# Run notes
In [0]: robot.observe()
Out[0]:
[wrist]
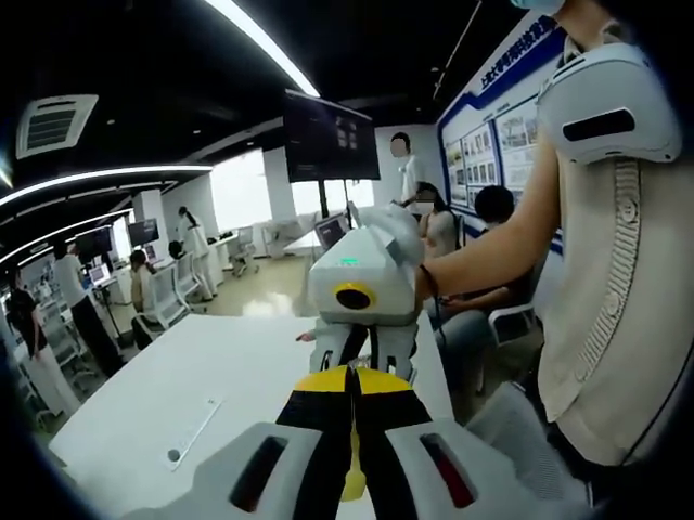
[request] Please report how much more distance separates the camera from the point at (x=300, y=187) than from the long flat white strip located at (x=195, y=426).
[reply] Roughly 4.50 metres
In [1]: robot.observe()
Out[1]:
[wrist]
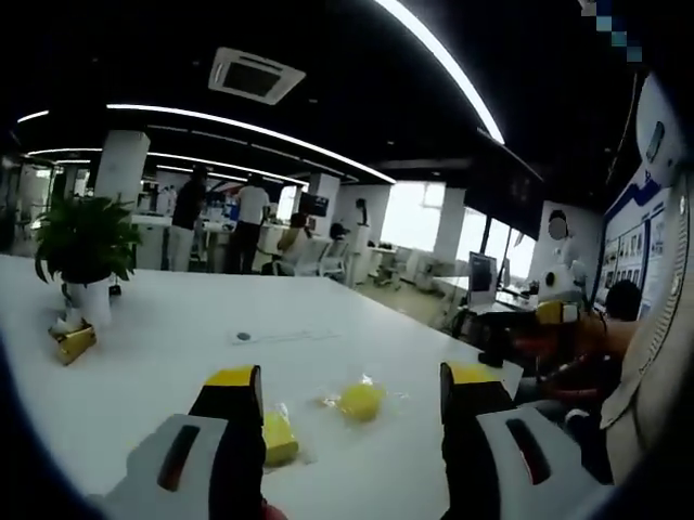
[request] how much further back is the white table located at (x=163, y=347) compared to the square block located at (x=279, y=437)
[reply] Roughly 0.13 metres
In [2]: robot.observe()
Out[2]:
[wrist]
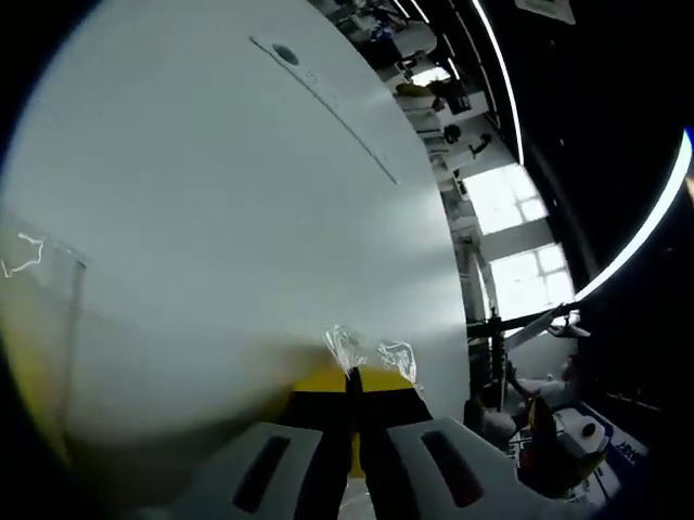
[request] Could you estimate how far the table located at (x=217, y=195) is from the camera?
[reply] Roughly 0.10 metres
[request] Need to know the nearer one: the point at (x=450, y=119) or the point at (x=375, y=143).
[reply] The point at (x=375, y=143)
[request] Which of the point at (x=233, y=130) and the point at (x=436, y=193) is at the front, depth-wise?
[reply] The point at (x=233, y=130)
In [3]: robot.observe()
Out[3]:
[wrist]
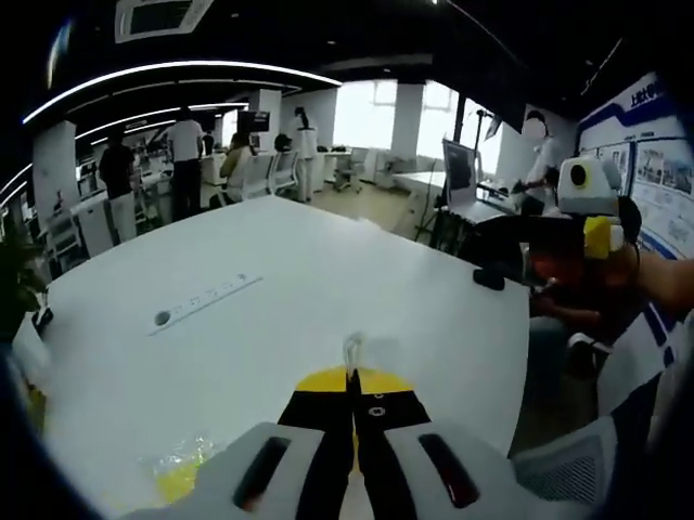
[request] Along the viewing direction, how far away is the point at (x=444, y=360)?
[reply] Roughly 0.33 metres
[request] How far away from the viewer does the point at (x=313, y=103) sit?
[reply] Roughly 5.19 metres
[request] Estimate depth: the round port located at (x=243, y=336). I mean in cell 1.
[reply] Roughly 0.54 metres
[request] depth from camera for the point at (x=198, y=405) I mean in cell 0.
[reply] Roughly 0.43 metres
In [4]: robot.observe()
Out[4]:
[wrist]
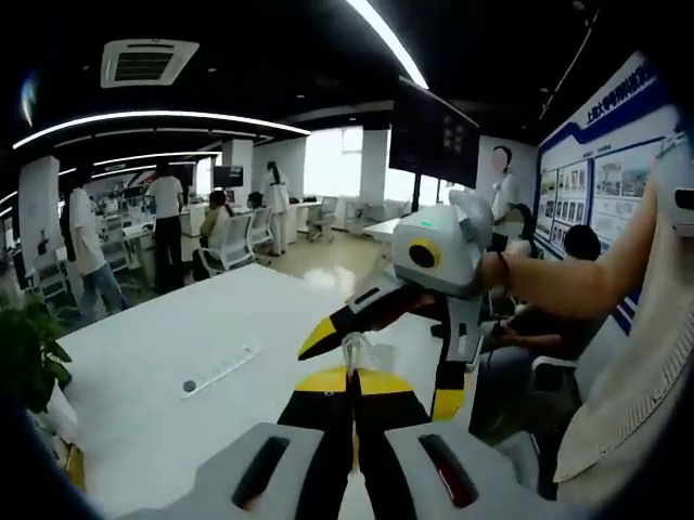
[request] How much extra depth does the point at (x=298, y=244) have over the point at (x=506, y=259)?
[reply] Roughly 4.30 metres
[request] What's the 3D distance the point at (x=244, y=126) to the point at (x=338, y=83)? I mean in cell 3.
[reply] Roughly 3.22 metres
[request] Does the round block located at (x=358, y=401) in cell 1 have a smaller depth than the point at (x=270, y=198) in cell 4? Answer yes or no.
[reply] Yes
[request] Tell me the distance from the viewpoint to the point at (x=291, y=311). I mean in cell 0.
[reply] Roughly 2.65 metres
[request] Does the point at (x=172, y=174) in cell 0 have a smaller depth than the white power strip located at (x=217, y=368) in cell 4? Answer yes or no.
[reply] No
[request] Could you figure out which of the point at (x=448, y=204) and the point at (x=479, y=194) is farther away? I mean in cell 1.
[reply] The point at (x=448, y=204)
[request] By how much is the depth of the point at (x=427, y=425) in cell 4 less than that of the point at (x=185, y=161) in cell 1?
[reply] 4.46 metres
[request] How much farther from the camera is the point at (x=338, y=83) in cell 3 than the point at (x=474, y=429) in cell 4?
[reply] 3.56 metres
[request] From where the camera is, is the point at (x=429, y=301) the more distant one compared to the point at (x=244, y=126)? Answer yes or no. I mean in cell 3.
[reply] No
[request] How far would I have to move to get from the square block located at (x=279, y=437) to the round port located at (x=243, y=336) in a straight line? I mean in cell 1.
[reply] Roughly 0.36 metres
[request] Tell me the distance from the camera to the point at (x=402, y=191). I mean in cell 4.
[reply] Roughly 4.80 metres
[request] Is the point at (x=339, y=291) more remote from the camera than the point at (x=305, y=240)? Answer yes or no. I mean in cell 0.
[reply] No
